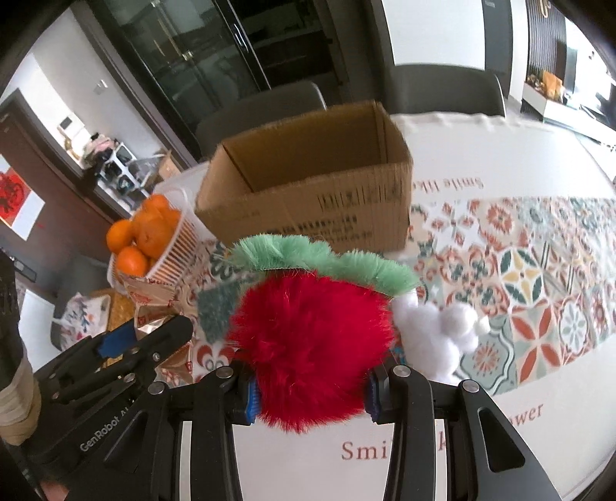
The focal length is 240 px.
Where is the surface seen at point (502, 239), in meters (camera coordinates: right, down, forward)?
(0.288, -0.039, 0.271)

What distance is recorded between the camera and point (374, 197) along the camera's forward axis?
0.218m

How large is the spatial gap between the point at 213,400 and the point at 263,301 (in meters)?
0.045

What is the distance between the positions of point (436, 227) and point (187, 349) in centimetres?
34.0

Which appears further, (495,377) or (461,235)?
(461,235)

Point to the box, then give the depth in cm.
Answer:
(308, 200), 22.2 cm

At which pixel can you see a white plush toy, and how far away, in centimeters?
(439, 332), 20.4 centimeters

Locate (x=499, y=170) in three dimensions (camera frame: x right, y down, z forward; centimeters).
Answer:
(36.4, -18.3, 32.3)

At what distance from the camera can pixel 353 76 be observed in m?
1.152

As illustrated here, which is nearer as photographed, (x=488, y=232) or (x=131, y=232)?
(x=488, y=232)

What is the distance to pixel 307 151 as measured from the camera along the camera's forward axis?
32.4 cm

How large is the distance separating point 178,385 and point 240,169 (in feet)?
1.205

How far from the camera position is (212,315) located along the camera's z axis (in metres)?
0.312

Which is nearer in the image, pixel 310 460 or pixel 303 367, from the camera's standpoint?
pixel 303 367

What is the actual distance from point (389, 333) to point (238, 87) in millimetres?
1581

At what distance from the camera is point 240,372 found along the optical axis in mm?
82

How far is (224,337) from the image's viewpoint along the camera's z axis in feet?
0.983

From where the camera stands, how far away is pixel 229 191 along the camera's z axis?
315mm

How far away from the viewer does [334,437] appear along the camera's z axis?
0.744ft
